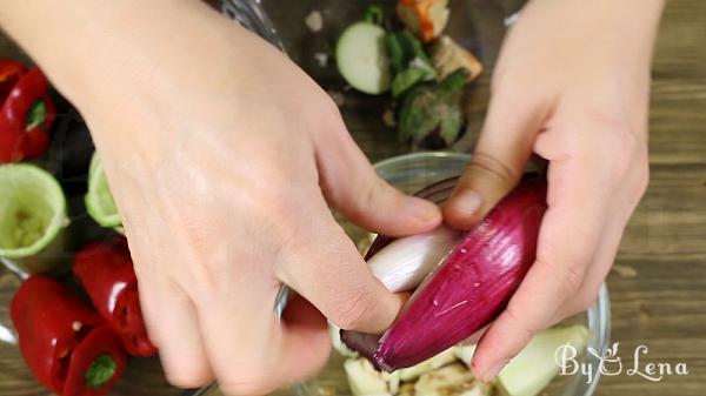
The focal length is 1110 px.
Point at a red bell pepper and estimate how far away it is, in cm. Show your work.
Position in the image: (114, 292)
Opposite edges: (93, 243), (142, 355)
Size in the image = √((142 - 93)² + (355 - 243)²) = 122 px
Physical size ≈ 5.8 cm
Distance from the camera = focal length · physical size / size in the image = 1110 · 5.8 / 122 = 52.8 cm
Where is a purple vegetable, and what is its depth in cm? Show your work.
Position in the image: (464, 284)
Opposite edges: (379, 369), (546, 186)
Size in the image = √((546 - 379)² + (369 - 186)²) = 248 px
Physical size ≈ 9.2 cm
Distance from the camera = focal length · physical size / size in the image = 1110 · 9.2 / 248 = 41.2 cm
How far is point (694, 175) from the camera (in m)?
0.549
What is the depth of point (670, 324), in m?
0.523
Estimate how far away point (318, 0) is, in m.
0.590
